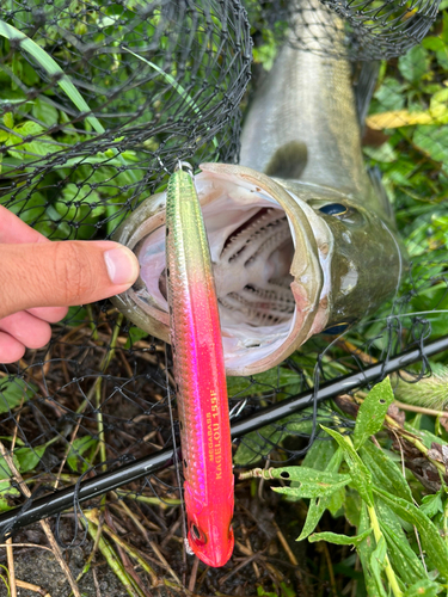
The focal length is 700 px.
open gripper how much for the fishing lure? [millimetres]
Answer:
I'd say 18 millimeters.
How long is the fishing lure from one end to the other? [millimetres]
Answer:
Around 153 millimeters, longest side.
